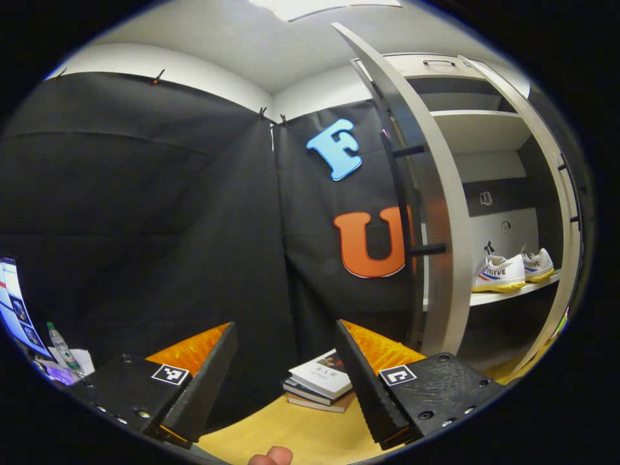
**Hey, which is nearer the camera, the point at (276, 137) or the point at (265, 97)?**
The point at (276, 137) is closest.

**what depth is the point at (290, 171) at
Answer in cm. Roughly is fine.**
It's roughly 108 cm from the lens.

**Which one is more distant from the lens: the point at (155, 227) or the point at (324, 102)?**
The point at (324, 102) is farther.

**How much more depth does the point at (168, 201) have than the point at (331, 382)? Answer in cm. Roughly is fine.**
The point at (168, 201) is farther by 24 cm.

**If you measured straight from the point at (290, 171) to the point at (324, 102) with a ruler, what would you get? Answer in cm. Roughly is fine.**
Somewhere around 69 cm.

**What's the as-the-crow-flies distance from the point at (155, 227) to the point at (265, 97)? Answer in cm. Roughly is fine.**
It's about 145 cm.

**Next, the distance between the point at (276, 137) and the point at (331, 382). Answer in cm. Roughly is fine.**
It's about 135 cm.

